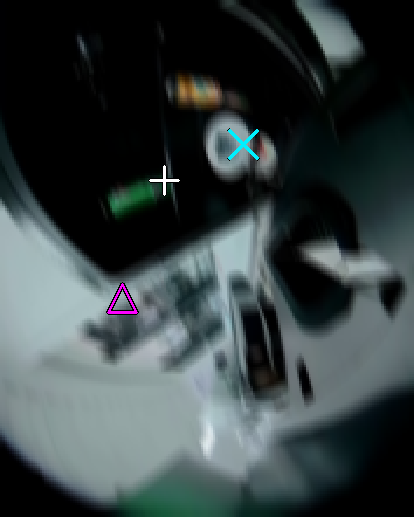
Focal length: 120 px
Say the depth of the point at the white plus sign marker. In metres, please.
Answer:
0.242 metres
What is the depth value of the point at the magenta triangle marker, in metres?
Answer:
0.560 metres
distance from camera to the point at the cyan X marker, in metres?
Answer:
0.206 metres
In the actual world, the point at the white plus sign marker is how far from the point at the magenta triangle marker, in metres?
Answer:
0.624 metres
